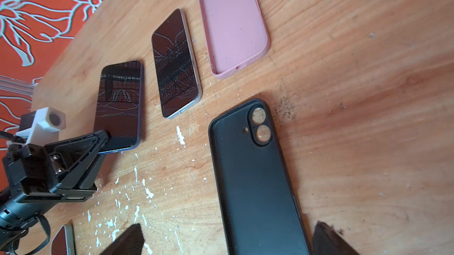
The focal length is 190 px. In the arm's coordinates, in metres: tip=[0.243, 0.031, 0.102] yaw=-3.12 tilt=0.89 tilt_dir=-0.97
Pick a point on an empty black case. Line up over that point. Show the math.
Empty black case: pixel (256, 189)
Spot straight below the gripper: (281, 208)
Offset right in the image ~ -0.023 m
Offset up in the image ~ 0.013 m
Image right, in the arm's axes = (cos(yaw), sin(yaw)) = (cos(-3.12), sin(-3.12)) = (-1.000, -0.022)
Image up, in the arm's axes = (-sin(yaw), cos(yaw)) = (0.022, -1.000)
Move = offset right * image right + offset up * image up = -0.023 * (-1.000, -0.022) + 0.013 * (0.022, -1.000) = (0.023, -0.012) m
Goal = tip + move = (0.243, 0.031) + (0.023, -0.012) = (0.266, 0.019) m
Distance to move = sqrt(0.023**2 + (-0.012)**2) = 0.026 m
Lined up to begin with (within 0.02 m)? 0.026 >= 0.02, so no
